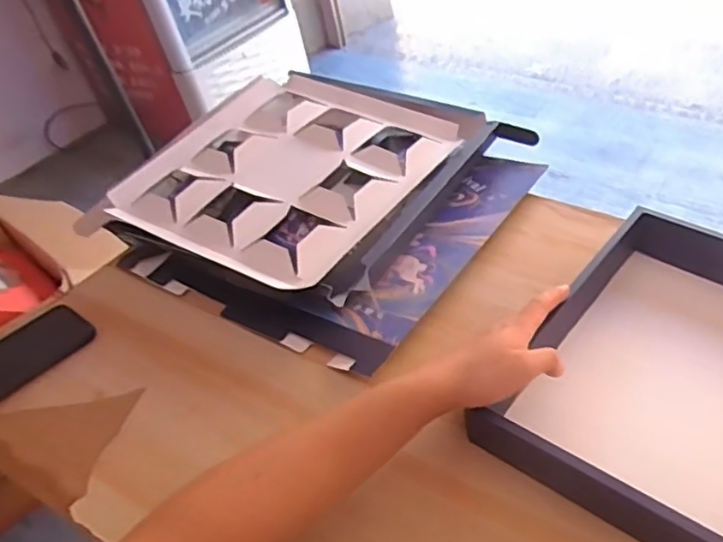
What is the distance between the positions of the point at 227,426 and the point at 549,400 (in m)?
0.365

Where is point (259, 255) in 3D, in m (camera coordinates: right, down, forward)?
(-0.111, -0.015, 0.743)

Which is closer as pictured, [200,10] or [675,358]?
[675,358]

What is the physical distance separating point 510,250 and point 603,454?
27.4 centimetres

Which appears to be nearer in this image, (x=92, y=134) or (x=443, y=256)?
(x=443, y=256)

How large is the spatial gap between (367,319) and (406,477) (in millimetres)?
208

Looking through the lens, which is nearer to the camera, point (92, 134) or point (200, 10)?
point (200, 10)

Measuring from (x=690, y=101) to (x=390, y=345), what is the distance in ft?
7.549

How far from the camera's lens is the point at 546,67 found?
2604 mm

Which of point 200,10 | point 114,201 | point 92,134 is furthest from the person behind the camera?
point 92,134

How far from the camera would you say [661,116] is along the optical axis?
232.9cm

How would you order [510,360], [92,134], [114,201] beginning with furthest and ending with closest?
1. [92,134]
2. [114,201]
3. [510,360]

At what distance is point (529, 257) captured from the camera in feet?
2.445

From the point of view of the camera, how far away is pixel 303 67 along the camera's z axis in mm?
2631

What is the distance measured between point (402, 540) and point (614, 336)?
374mm

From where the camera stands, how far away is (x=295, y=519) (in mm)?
477

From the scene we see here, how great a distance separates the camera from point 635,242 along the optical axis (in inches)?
25.99

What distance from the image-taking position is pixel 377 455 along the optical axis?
1.653 ft

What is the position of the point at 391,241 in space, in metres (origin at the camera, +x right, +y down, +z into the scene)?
(0.037, -0.032, 0.726)

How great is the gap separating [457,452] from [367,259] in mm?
241

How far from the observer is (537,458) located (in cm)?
53.8

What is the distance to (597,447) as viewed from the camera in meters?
0.699

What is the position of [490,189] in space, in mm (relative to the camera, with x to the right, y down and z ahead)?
(175, -108, 823)
